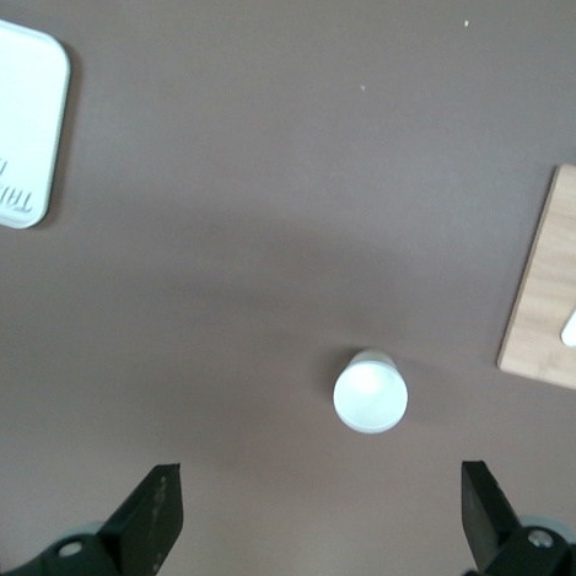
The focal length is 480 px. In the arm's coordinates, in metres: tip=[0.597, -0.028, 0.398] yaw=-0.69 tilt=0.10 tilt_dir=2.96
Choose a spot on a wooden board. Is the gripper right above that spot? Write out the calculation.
Wooden board: at (547, 295)
Spot straight below the gripper: (368, 292)
Gap right in the image ≈ 0.202 m
Gap up in the image ≈ -0.002 m
Image right, in the arm's axes = (cos(yaw), sin(yaw)) = (cos(-0.69), sin(-0.69)) = (0.771, -0.637)
Image up, in the arm's axes = (-sin(yaw), cos(yaw)) = (0.637, 0.771)
Move = gap right · image right + gap up · image up = 0.202 · (0.771, -0.637) + (-0.002) · (0.637, 0.771) = (0.154, -0.130) m
Target = tip + move = (0.597, -0.028) + (0.154, -0.130) = (0.751, -0.158) m
Length of the move = √(0.154² + (-0.130)²) = 0.202 m
Lined up (within 0.02 m)? 0.202 ≥ 0.02, so no
